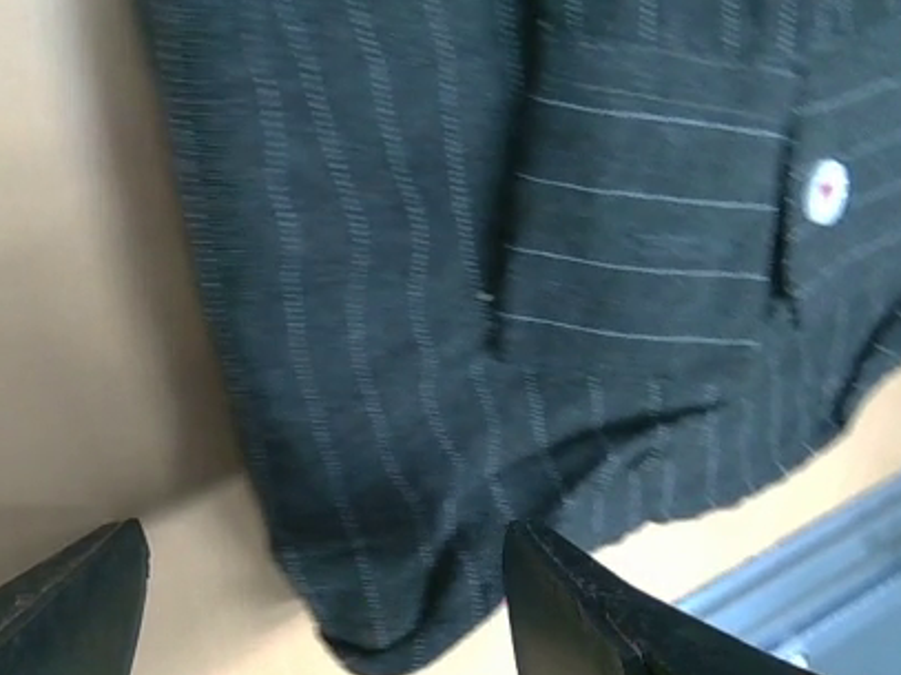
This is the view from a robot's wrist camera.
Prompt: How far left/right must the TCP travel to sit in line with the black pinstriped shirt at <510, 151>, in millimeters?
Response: 31 millimeters to the right, roughly.

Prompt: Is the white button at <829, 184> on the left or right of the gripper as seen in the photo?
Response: Confirmed: right.

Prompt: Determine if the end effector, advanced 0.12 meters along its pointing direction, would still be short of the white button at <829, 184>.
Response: no

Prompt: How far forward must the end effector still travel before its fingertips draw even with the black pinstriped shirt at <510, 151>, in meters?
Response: Around 0.04 meters forward.

